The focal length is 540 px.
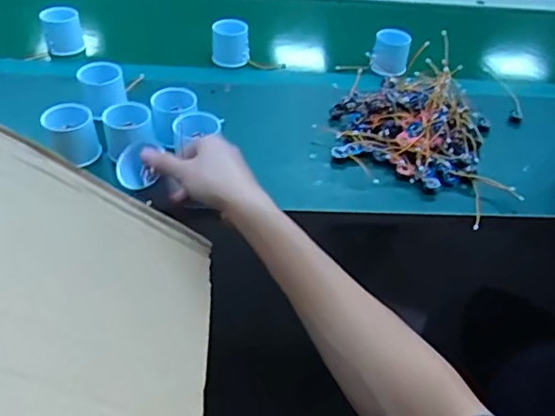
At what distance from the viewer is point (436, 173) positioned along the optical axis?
614 millimetres

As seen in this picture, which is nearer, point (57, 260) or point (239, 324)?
point (57, 260)

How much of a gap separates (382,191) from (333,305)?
242 millimetres

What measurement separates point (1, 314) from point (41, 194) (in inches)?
4.06

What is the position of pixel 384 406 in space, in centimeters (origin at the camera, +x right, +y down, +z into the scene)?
(7.5, 13.8, 37.2)

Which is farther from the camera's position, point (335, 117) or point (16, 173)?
point (335, 117)

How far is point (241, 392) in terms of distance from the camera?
1090 mm

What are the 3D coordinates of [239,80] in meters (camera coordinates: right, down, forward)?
(-0.053, -0.180, 0.759)

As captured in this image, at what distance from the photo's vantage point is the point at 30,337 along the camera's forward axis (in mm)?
317

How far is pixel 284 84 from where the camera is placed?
724 mm

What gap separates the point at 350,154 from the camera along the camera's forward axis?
2.044 ft

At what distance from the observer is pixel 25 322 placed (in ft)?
1.05

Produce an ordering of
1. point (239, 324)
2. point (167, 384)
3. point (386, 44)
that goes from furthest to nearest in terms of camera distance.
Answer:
point (239, 324) → point (386, 44) → point (167, 384)

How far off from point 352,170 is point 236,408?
66.0 centimetres

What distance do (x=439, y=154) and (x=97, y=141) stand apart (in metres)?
0.39

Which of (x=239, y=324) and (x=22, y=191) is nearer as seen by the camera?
(x=22, y=191)

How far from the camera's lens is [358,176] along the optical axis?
24.79 inches

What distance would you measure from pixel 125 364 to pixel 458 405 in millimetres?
220

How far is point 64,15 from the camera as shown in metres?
0.78

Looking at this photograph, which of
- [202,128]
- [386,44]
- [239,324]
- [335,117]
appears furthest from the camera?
[239,324]

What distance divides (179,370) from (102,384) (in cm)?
5.5

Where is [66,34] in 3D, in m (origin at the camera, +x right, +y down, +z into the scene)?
(-0.303, -0.250, 0.786)

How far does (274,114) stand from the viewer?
2.265 feet
